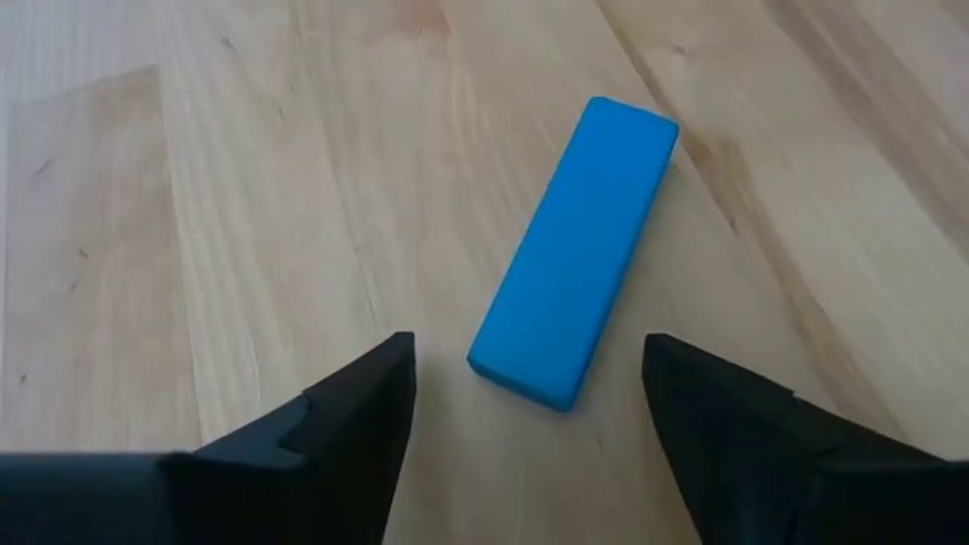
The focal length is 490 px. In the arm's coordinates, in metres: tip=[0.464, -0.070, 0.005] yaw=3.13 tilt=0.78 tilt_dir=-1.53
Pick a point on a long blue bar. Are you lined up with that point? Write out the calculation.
Long blue bar: at (574, 252)
Where the gripper would land if lowered vertically: (533, 363)
Gap right in the picture ≈ 0.010 m
Gap up in the picture ≈ 0.023 m
Picture right, in the arm's axes = (cos(yaw), sin(yaw)) = (cos(3.13), sin(3.13)) = (-1.000, 0.012)
Picture up, in the arm's axes = (-sin(yaw), cos(yaw)) = (-0.012, -1.000)
Move = gap right * picture right + gap up * picture up = 0.010 * (-1.000, 0.012) + 0.023 * (-0.012, -1.000) = (-0.010, -0.023) m
Target = tip + move = (0.464, -0.070) + (-0.010, -0.023) = (0.454, -0.093) m
Length of the move = sqrt((-0.010)^2 + (-0.023)^2) = 0.025 m
Lined up (within 0.02 m)? 0.025 >= 0.02, so no
